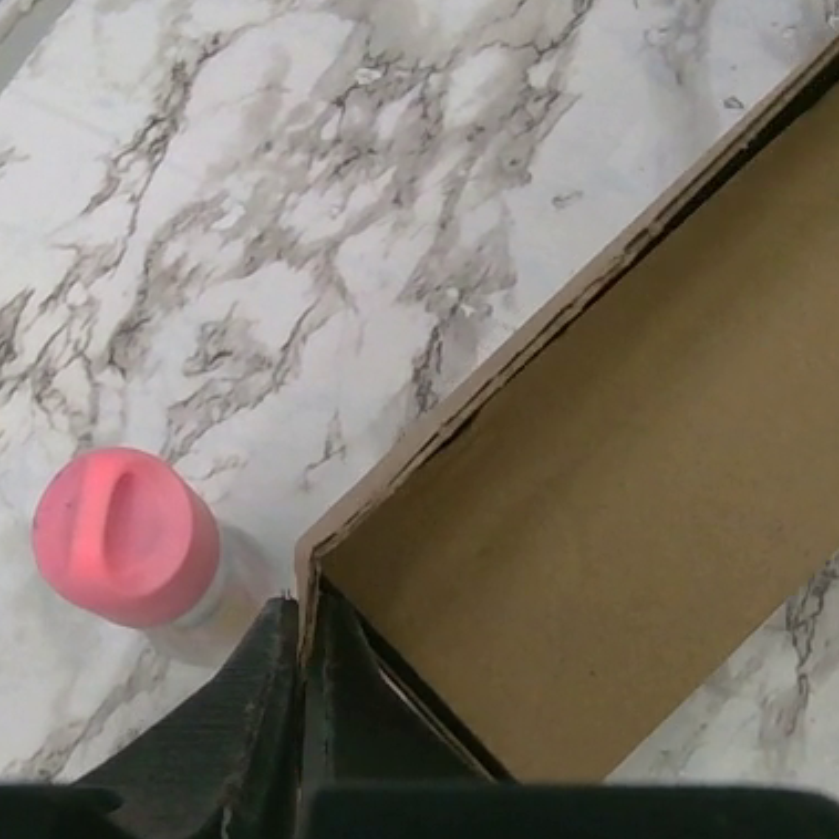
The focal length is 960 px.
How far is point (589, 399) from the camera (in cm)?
16.3
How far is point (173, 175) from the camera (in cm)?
40.6
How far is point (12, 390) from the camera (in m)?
0.39
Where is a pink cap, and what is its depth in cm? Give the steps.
Location: (122, 521)
Edge pixels: (58, 473), (191, 606)
Span in the image = √((191 - 58)² + (606 - 473)²) = 188 px
True span ≈ 4.8 cm
Depth = focal length × true span / span in the image = 960 × 4.8 / 188 = 24.5 cm
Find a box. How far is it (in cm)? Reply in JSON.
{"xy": [709, 410], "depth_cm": 16.5}
